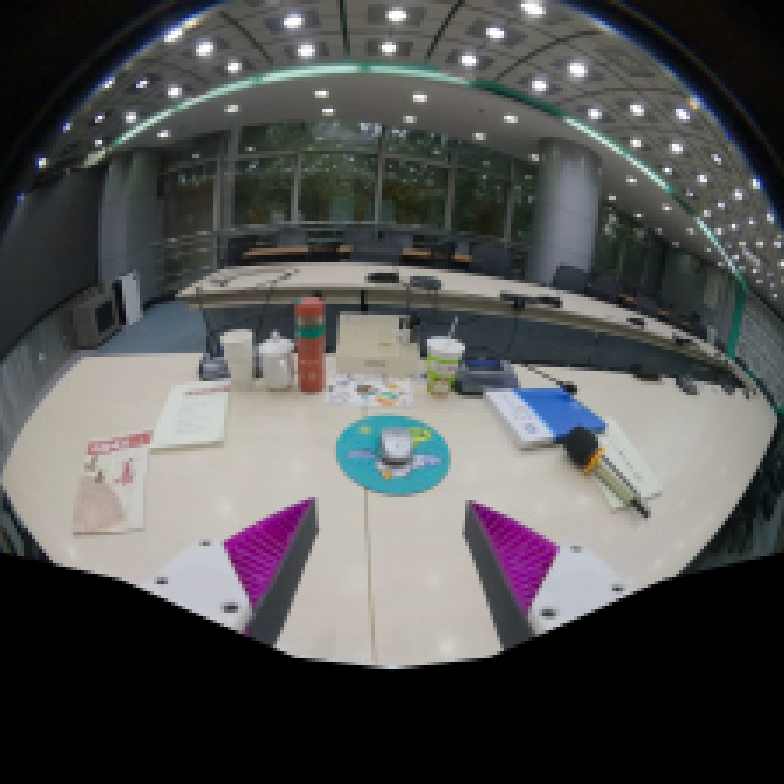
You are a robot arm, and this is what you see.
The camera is 0.40 meters above the table.
